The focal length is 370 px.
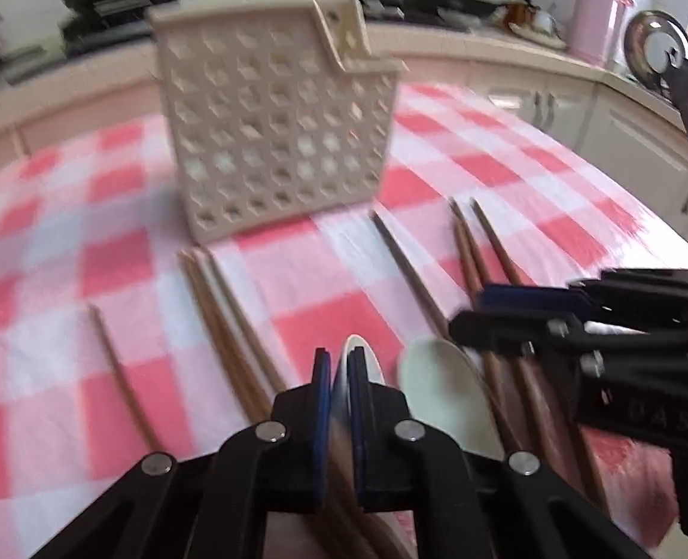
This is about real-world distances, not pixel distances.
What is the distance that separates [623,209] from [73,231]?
543 millimetres

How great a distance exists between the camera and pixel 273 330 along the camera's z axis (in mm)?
191

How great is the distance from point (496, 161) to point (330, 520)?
0.36 m

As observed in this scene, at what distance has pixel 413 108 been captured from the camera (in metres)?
0.45

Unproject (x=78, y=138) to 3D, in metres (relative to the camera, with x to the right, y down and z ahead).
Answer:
(-0.339, -0.177, 0.356)

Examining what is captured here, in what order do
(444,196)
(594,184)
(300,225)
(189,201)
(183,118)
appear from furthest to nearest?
(594,184) → (444,196) → (300,225) → (189,201) → (183,118)

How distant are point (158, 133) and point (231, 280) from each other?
0.865ft

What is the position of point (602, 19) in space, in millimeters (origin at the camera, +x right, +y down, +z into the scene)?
(748, -738, 661)

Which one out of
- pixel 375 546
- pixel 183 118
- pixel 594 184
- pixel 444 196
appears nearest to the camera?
pixel 375 546

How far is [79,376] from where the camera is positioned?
6.14 inches

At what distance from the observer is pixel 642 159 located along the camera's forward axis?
30.47 inches

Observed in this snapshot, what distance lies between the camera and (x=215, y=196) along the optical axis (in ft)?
0.68

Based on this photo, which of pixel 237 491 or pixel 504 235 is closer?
pixel 237 491

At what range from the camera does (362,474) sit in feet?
0.24

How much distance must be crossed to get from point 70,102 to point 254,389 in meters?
0.41

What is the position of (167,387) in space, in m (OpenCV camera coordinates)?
(-0.086, 0.053, 0.161)

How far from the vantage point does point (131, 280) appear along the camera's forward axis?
8.08 inches

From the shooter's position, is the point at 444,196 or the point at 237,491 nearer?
the point at 237,491

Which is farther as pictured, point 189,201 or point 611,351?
point 189,201

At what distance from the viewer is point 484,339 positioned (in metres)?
0.14

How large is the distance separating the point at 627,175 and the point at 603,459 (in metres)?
1.08

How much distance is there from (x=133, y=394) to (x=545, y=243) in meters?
0.30

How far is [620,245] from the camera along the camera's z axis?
275 mm
